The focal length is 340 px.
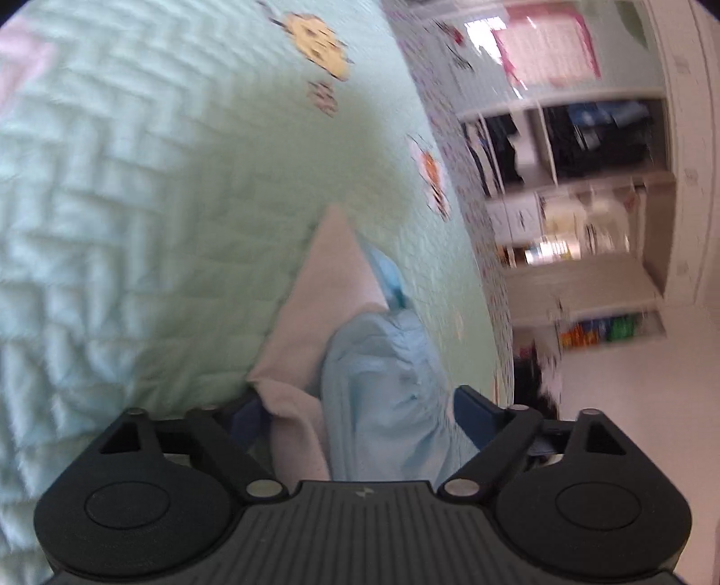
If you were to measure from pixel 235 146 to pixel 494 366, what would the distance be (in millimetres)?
755

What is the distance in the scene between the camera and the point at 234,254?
12.6cm

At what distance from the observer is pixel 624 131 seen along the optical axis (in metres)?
1.53

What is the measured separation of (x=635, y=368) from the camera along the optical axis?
6.914 ft

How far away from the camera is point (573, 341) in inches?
102.86

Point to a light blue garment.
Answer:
(383, 396)

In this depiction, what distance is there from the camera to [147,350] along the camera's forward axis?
0.295 ft

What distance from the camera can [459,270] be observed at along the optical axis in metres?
0.51

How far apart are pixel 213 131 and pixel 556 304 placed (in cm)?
313.1

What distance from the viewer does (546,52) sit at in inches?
52.34

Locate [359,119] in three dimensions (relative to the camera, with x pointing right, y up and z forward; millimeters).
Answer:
(-3, 162, 250)

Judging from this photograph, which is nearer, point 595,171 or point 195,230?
point 195,230

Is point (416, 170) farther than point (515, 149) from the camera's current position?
No

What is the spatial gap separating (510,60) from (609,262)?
2.30m

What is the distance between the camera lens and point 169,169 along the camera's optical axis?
97 millimetres

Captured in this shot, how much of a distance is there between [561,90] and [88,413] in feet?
7.79

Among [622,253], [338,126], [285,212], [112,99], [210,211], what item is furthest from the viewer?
[622,253]

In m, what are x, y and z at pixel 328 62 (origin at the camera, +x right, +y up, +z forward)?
(-0.028, 0.200, 0.213)
